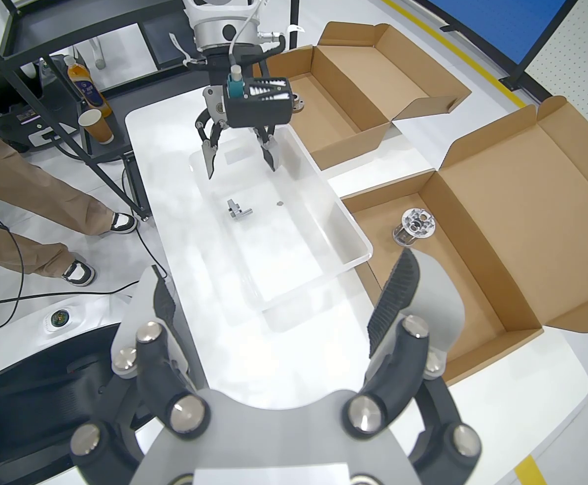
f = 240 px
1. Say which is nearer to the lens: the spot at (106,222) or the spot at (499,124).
spot at (499,124)
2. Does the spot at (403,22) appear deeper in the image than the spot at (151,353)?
Yep
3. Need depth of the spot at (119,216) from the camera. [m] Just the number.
1.05
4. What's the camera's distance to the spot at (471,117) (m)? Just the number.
1.48
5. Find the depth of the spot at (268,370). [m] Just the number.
0.37
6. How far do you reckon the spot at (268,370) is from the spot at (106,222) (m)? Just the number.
1.07
